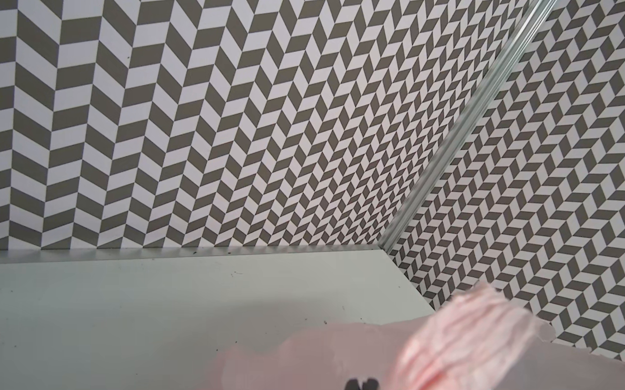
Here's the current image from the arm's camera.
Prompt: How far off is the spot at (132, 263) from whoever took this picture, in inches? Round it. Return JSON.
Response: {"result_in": 16}

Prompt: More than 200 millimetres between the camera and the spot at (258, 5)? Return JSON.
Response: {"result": true}

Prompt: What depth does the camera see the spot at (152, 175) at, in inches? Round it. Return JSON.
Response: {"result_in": 15}

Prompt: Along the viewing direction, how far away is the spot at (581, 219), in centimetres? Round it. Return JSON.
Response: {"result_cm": 51}

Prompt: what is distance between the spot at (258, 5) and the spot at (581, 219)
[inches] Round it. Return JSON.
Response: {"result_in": 24}

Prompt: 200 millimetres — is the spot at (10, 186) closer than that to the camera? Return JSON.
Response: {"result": false}

